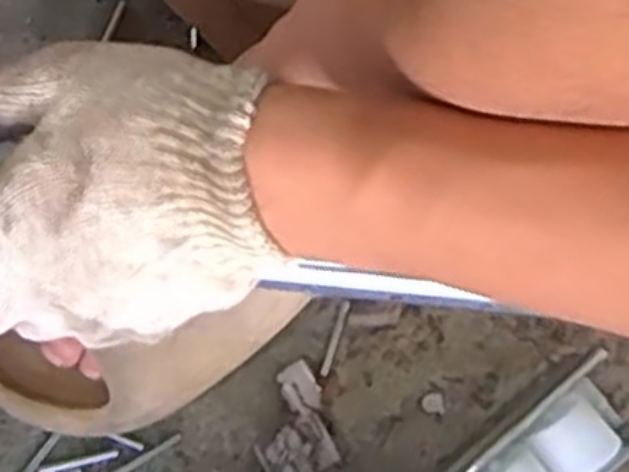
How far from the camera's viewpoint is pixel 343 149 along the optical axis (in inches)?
10.99

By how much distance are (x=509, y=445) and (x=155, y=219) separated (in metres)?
0.223

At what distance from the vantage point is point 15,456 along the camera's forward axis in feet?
1.433

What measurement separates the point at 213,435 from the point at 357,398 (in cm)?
7.2

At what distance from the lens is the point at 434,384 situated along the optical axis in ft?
1.608

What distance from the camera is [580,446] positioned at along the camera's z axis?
0.454 metres

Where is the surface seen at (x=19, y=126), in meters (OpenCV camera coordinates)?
(-0.101, -0.037, 0.313)

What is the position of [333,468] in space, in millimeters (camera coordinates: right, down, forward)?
(6, 108, 471)

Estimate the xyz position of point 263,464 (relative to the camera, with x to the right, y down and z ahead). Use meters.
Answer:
(-0.026, 0.104, 0.455)

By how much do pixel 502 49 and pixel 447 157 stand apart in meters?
0.060

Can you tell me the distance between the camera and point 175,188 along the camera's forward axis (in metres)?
0.298

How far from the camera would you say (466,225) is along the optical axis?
27.1 cm

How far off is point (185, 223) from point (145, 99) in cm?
4.2

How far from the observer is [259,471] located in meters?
0.461

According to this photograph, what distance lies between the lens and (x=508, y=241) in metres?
0.267

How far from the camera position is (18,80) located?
30.7 centimetres

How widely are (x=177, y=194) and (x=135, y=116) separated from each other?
0.092 ft
